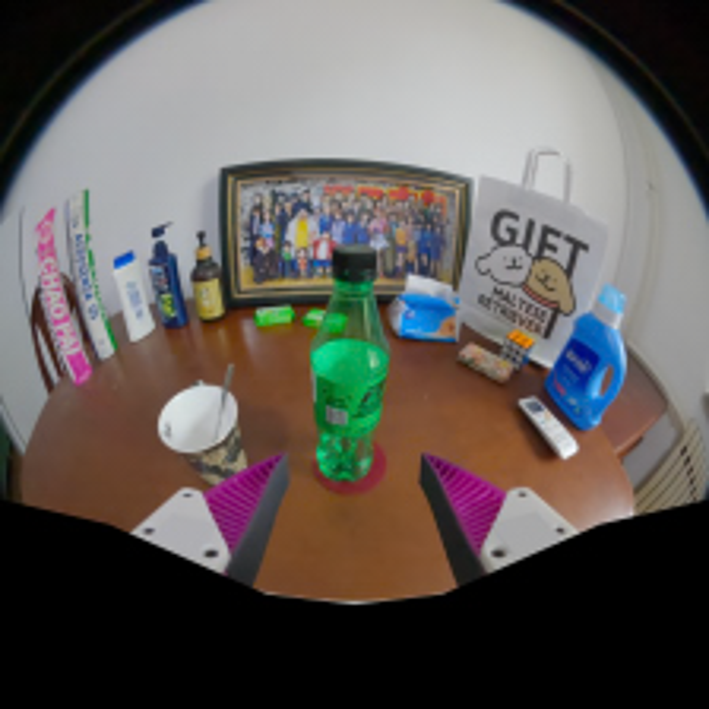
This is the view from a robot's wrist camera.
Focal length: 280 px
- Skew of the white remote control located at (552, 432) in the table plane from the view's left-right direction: 78 degrees
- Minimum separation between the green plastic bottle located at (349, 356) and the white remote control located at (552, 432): 27 cm
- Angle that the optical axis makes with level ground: 35 degrees
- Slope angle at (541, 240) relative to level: 89 degrees
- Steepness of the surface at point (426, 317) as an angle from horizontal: 76 degrees
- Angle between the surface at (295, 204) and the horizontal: 78 degrees
